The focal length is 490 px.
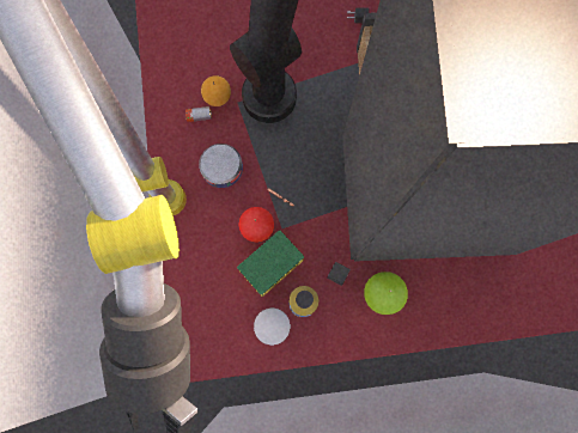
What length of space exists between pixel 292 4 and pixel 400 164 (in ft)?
0.936

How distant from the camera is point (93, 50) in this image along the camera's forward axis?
3.951ft

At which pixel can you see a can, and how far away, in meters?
(220, 165), 0.966 meters

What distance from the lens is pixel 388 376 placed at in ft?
5.431

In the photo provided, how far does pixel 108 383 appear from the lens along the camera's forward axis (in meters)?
0.433

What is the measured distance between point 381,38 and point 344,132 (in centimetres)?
38.4

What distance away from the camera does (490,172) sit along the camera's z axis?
443 mm

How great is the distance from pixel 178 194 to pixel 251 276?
0.218 m

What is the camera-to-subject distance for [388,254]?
88.5 cm

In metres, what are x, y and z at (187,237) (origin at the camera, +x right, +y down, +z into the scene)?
(-0.203, 0.042, 0.968)

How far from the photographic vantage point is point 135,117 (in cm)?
152.0

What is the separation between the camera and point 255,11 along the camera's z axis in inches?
27.31

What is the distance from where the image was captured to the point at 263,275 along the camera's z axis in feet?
2.983

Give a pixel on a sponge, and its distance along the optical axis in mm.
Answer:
[271,263], 915 mm

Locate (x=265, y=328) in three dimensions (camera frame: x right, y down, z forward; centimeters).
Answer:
(-4.3, 20.0, 86.3)

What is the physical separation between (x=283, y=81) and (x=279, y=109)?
0.068 m

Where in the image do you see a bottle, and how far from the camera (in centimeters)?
(303, 302), 81.8 centimeters
